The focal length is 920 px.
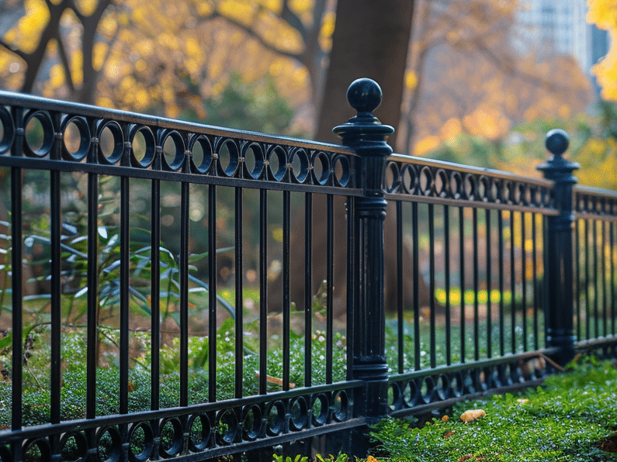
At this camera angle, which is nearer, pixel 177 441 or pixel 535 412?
pixel 177 441

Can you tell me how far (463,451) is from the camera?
3.80 metres

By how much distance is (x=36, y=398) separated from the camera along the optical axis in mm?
3864

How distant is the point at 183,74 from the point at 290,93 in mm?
19874

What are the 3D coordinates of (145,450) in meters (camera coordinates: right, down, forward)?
(-0.57, 0.77, 3.25)

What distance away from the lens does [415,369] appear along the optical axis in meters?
4.66

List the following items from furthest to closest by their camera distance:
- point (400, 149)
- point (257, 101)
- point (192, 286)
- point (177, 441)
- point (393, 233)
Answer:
point (400, 149), point (257, 101), point (393, 233), point (192, 286), point (177, 441)

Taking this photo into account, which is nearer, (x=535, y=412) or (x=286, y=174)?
(x=286, y=174)

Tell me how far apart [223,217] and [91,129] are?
14.9 m

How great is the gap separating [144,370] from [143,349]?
929 mm

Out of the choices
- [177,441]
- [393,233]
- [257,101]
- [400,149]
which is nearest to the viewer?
[177,441]

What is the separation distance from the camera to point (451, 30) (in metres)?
23.3

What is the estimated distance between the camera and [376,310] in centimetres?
436

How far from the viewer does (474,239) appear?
513cm

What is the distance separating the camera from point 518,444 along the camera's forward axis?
12.8 ft

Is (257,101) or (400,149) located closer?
(257,101)

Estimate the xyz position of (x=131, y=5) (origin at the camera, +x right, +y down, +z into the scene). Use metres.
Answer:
(-4.36, -5.58, 23.20)

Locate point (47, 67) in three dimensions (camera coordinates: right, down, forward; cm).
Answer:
(-993, -627, 3602)

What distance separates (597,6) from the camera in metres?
17.3

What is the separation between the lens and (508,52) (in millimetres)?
30682

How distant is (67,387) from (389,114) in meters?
5.95

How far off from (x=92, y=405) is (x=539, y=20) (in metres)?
57.4

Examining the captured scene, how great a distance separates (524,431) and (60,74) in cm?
2181
